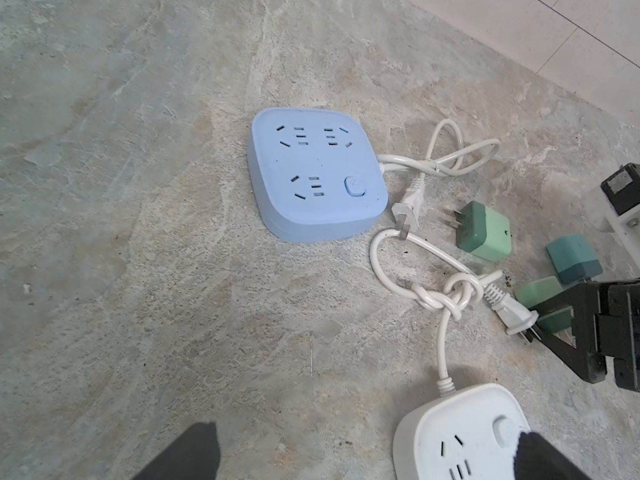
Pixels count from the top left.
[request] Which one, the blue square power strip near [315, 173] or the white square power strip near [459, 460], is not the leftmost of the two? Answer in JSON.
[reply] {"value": "the white square power strip"}
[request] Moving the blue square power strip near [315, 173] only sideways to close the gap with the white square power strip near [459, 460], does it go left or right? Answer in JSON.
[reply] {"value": "right"}
